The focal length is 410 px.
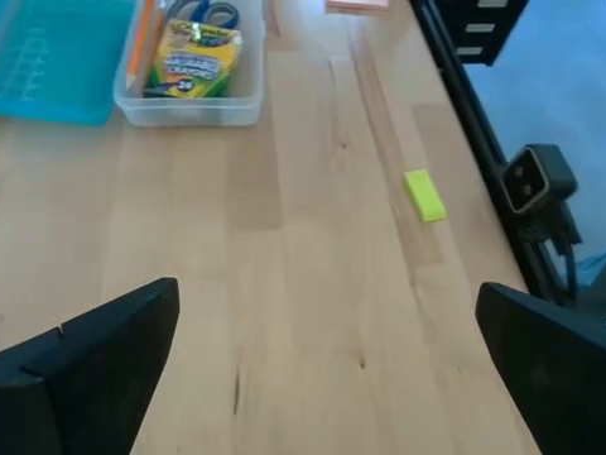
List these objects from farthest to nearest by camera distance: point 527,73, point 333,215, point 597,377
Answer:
point 527,73 > point 333,215 > point 597,377

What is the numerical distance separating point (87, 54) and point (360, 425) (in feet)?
1.42

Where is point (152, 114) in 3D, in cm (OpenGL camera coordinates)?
(-13.5, 10.1, -36.3)

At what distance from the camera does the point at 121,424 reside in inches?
3.11

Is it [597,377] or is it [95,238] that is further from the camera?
[95,238]

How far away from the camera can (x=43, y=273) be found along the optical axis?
30.0cm

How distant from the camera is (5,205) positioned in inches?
12.83

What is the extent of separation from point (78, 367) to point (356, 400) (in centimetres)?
24.0

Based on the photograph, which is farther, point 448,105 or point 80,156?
point 448,105

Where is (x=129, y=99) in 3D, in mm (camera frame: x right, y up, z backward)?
(-150, 111, -349)

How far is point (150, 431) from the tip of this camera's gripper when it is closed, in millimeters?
207

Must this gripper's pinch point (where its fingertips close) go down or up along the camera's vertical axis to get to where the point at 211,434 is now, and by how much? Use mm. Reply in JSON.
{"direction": "down", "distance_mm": 111}

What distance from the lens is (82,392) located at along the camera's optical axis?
66 mm

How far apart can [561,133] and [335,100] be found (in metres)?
1.52

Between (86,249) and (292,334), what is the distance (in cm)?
17.3

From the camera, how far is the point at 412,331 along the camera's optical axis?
30.1 centimetres

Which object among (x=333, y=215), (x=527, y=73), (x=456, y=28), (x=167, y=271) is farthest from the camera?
(x=527, y=73)

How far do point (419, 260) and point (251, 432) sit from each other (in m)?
0.18

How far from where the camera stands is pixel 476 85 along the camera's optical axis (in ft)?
5.52

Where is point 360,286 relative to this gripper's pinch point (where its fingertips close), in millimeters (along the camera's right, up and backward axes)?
(37, -25, -206)

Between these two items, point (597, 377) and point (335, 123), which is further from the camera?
point (335, 123)

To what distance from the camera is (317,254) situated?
327 mm

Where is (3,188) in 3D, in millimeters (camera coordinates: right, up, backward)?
(-252, 32, -334)

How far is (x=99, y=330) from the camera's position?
0.07 meters

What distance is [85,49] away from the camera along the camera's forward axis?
41.9 centimetres

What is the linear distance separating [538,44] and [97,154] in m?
2.10

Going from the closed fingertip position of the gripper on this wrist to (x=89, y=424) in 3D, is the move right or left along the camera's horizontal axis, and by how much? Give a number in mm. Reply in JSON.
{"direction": "left", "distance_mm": 44}
